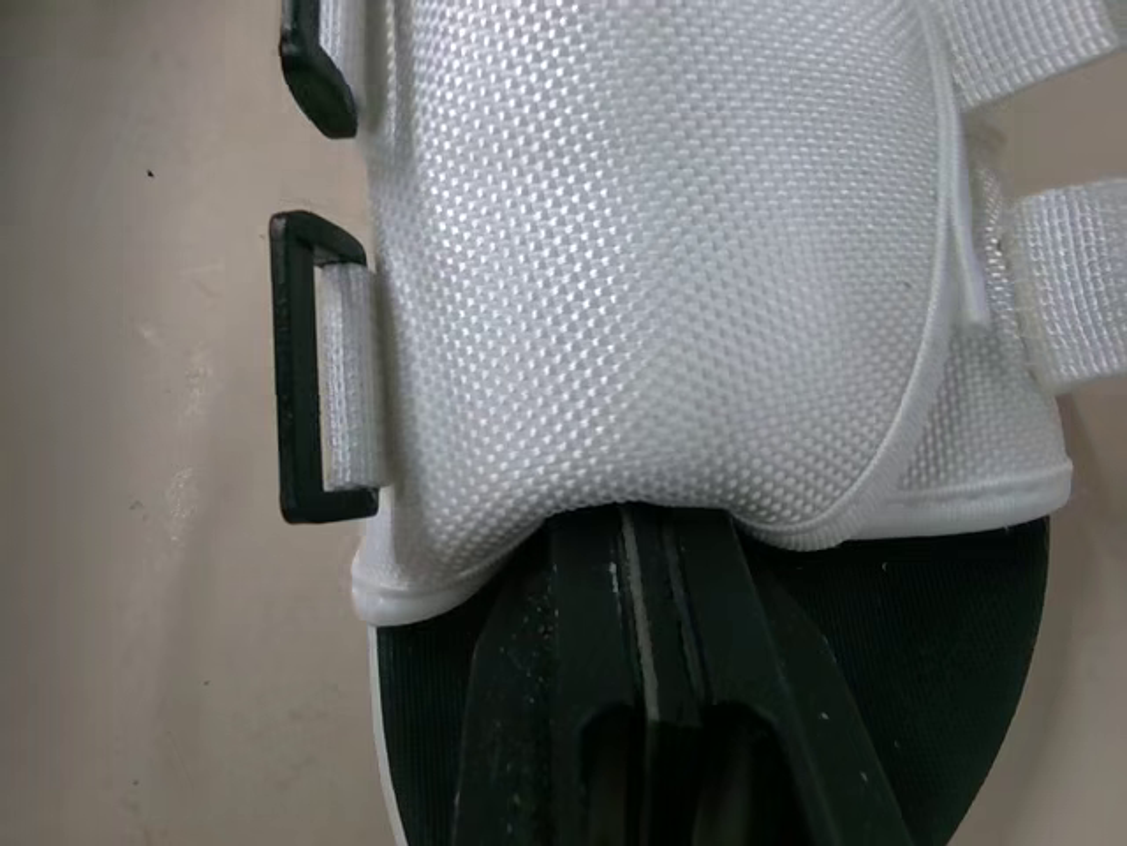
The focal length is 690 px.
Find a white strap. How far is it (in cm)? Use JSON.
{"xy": [1069, 233], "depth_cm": 8.7}
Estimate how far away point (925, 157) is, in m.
0.086
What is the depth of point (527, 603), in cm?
6.7
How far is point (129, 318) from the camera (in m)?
0.115
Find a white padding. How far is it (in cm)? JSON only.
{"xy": [349, 369], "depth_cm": 7.6}
